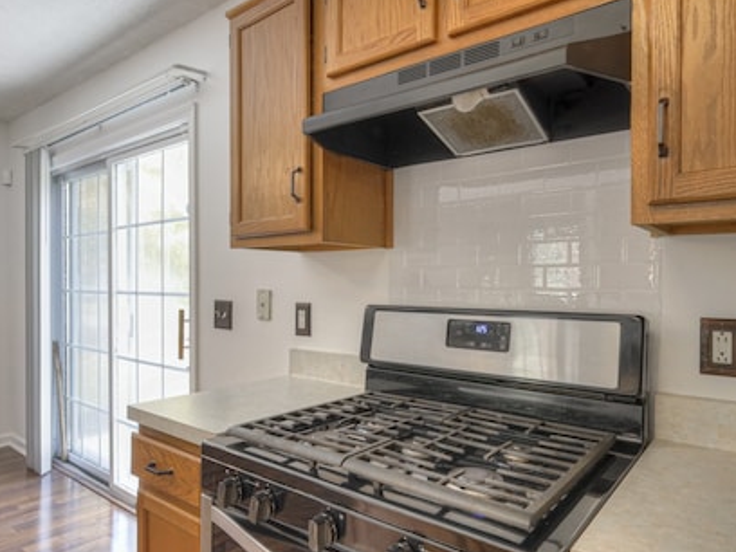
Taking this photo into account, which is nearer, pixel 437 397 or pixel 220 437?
pixel 220 437

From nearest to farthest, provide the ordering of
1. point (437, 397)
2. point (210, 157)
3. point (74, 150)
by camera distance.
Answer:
point (437, 397)
point (210, 157)
point (74, 150)

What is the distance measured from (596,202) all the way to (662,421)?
53cm

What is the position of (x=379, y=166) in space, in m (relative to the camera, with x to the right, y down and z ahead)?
(0.04, -0.34, 1.67)

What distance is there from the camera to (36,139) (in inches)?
128

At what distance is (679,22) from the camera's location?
3.05 feet

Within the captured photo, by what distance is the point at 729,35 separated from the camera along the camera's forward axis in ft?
2.90

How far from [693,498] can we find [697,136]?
2.01 ft

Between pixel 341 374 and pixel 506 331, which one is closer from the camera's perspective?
pixel 506 331

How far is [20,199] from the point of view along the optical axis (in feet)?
12.7

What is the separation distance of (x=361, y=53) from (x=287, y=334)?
1049 millimetres

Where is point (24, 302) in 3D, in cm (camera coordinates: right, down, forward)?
(-249, 19, 380)

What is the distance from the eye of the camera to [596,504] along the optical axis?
83 centimetres

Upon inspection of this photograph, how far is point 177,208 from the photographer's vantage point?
2648mm

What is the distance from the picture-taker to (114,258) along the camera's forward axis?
3032 millimetres

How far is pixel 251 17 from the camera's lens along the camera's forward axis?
1687mm

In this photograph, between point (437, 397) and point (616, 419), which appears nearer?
point (616, 419)

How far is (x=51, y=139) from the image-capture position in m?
3.17

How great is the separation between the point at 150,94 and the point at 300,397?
1.67 meters

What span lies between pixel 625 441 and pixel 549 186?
2.10 feet

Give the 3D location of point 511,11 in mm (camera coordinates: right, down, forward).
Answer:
(307, -565, 1134)

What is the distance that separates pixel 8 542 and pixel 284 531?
2.31 meters

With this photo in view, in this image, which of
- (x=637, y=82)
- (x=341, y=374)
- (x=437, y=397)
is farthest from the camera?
(x=341, y=374)
